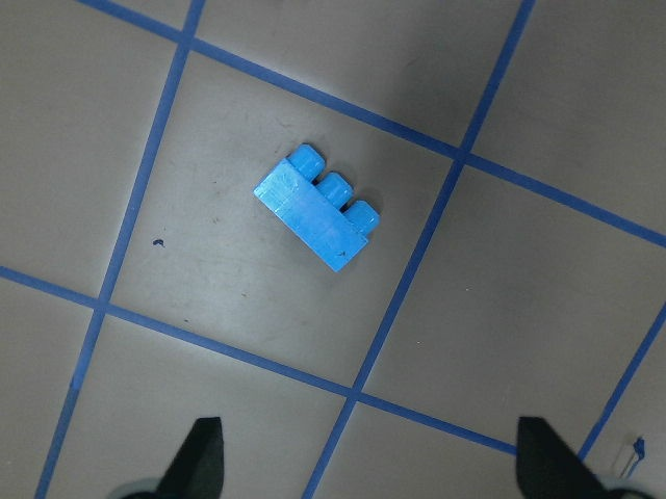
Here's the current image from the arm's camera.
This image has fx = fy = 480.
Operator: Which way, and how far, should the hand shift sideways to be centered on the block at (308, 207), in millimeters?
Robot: Estimate: 36mm left.
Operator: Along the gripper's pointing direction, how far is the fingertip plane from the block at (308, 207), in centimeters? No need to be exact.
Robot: Roughly 23cm ahead of the tips.
